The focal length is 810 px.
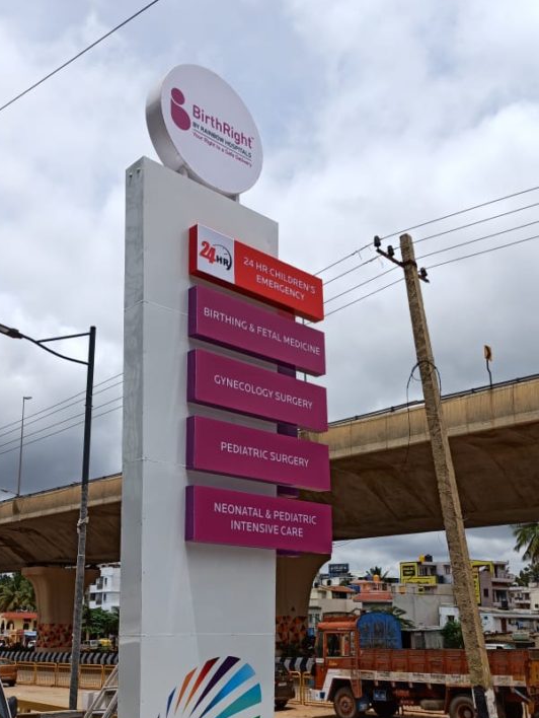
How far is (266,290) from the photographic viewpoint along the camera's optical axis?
30.0 ft

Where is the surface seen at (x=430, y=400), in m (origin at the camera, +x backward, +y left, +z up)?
(-12.69, -2.50, -0.65)

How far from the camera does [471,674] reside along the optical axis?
11368 millimetres

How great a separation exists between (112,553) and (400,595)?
34941 mm

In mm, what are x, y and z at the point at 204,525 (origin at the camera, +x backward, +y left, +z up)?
(-7690, 631, -1611)

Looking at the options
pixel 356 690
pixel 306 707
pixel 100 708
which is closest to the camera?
pixel 100 708

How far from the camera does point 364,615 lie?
959 inches

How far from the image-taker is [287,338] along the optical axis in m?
9.19

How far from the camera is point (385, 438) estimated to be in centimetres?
2815

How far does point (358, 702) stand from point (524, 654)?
5624mm

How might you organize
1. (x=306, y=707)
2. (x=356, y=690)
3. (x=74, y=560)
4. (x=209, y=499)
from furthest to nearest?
(x=74, y=560), (x=306, y=707), (x=356, y=690), (x=209, y=499)

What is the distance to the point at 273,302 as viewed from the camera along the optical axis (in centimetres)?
922

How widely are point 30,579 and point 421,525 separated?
1376 inches

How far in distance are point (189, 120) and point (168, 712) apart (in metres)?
6.18

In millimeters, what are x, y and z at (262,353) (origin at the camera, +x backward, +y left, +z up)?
(-8873, 75, 58)

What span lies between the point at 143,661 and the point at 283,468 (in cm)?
263

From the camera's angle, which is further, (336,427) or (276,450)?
(336,427)

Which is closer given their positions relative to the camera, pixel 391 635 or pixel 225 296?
pixel 225 296

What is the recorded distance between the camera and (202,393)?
8021 mm

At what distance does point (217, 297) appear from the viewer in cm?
849

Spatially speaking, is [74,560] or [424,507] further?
[74,560]

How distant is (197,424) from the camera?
7.87 meters

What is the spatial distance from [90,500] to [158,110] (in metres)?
35.1
